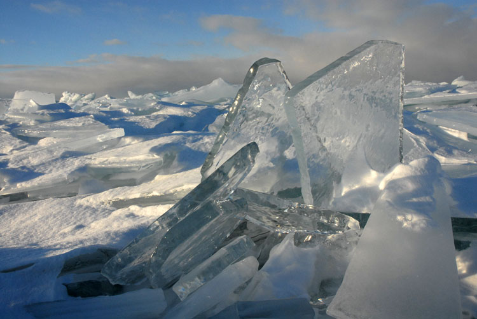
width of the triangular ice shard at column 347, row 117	0.47 m
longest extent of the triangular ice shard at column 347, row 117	0.68 m
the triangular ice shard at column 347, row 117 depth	1.73 m
